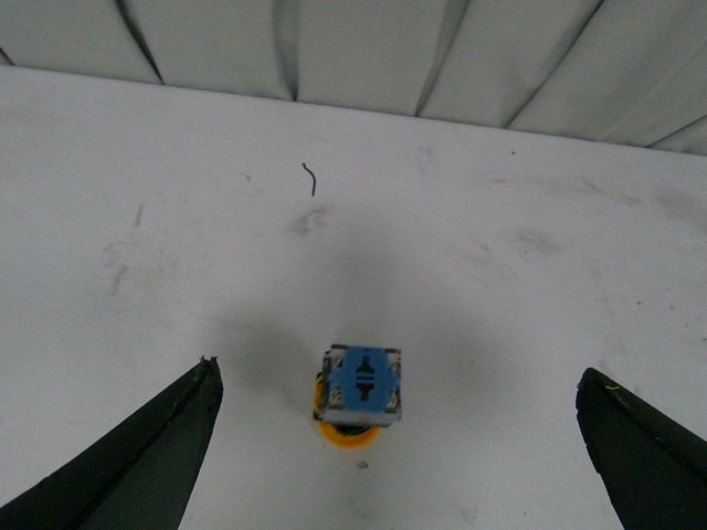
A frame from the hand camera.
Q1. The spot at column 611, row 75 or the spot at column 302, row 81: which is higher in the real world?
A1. the spot at column 611, row 75

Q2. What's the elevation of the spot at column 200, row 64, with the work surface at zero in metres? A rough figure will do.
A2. 0.03 meters

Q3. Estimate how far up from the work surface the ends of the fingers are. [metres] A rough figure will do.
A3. 0.16 meters

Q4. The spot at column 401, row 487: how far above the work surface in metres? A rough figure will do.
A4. 0.00 meters

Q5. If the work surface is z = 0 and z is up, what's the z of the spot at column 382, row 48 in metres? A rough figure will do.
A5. 0.07 meters

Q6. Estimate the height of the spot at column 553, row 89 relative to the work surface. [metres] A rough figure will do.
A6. 0.06 meters

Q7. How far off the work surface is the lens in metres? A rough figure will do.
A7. 0.26 meters

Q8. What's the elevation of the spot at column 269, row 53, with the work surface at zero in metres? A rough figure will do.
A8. 0.05 meters

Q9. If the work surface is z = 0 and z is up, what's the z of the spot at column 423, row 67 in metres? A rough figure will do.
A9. 0.06 meters

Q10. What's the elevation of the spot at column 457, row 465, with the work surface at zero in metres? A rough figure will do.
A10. 0.00 meters

